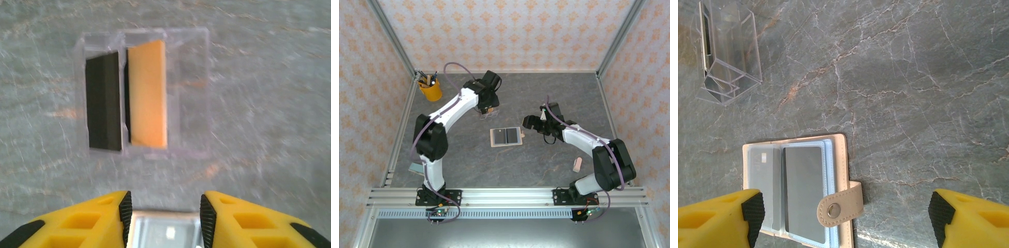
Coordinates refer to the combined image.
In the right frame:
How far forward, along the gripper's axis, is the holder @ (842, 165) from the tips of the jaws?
7.4 centimeters from the fingertips.
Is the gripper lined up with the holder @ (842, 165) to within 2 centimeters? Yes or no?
No.
